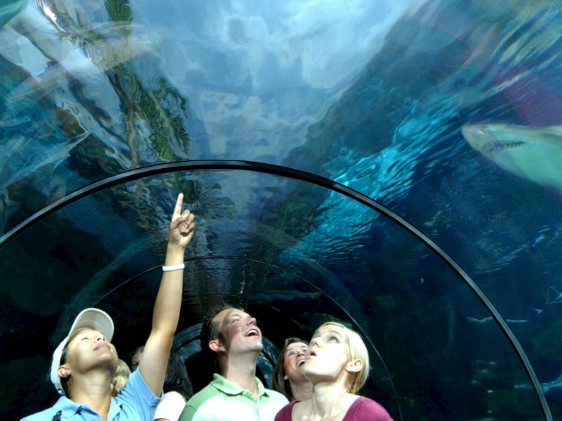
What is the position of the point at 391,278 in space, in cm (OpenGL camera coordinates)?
(127, -79, -820)

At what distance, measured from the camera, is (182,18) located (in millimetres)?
4938

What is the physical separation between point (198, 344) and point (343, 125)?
10190 mm

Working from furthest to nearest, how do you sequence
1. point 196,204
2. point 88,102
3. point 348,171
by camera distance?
point 196,204 → point 348,171 → point 88,102

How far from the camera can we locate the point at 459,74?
5.34 m

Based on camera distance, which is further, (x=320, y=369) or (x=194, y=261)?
(x=194, y=261)

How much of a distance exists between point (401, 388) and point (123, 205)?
14.2 feet

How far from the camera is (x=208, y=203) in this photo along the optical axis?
791 cm

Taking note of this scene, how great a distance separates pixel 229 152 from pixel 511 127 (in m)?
2.45

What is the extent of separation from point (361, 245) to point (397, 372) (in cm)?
212

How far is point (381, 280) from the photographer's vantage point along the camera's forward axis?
837 cm

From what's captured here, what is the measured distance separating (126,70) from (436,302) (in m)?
4.26

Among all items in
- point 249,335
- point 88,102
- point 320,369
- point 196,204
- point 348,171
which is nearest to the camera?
point 320,369

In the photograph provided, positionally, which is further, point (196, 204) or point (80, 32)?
point (196, 204)

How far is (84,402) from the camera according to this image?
10.4ft

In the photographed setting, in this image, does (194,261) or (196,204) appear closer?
(196,204)

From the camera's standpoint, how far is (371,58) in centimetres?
535

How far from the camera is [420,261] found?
750 centimetres

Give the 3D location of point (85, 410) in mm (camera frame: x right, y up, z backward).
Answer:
(-867, -891, -3069)

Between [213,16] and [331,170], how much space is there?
7.32 feet

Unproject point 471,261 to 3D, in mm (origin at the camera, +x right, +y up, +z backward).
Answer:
(1790, -483, -6747)

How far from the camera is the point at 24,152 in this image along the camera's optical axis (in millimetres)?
5845

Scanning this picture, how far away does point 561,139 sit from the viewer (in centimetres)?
555
